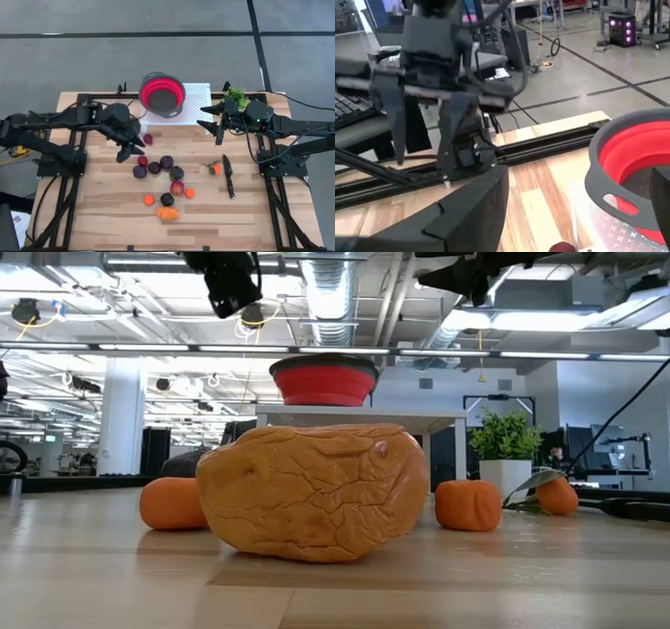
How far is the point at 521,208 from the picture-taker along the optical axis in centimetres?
58.1

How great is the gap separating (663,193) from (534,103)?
3147 mm

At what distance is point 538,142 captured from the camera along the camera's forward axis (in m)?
0.761

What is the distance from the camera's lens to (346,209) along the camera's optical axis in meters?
0.693

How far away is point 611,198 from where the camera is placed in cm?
25.1

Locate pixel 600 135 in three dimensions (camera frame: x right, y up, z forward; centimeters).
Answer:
(11.6, -1.1, 33.7)

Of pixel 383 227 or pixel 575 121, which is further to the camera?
pixel 575 121

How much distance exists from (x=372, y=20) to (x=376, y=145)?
2.088ft

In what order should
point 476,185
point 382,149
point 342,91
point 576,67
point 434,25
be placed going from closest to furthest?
point 476,185 < point 434,25 < point 342,91 < point 382,149 < point 576,67

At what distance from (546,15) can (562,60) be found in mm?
1781

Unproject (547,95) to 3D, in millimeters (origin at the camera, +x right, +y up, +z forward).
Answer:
(518, 339, 3337)

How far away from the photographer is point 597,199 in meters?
0.250

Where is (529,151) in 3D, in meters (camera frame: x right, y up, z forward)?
(0.070, -0.062, 0.735)

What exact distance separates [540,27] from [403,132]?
5.606 metres

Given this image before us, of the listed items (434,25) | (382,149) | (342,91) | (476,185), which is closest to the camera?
(476,185)

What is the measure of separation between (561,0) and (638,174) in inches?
236.63

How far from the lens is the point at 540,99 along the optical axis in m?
3.290

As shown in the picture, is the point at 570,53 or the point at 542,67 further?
the point at 570,53

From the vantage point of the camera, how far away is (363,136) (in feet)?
2.869

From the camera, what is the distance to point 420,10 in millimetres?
313

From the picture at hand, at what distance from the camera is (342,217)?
0.672 m

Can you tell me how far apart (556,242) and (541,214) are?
7.3 centimetres

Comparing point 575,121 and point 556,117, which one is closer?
point 575,121
